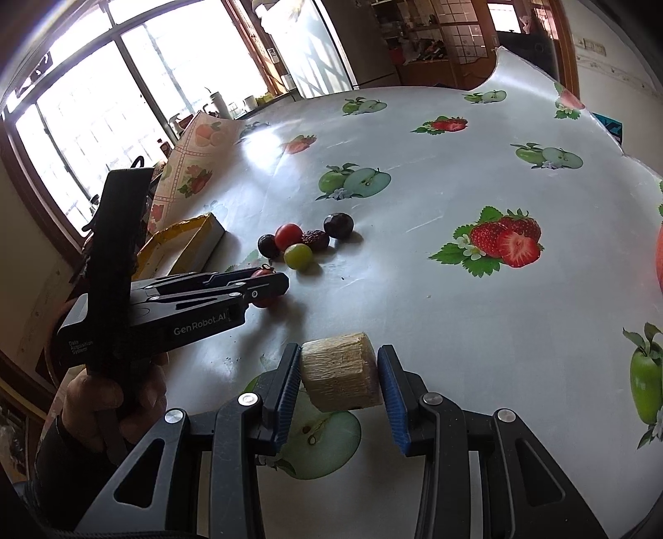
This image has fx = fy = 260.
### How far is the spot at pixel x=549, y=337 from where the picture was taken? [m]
0.102 meters.

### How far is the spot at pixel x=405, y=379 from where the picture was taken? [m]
0.088 meters.

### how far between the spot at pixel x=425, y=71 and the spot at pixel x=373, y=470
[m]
2.175 meters.

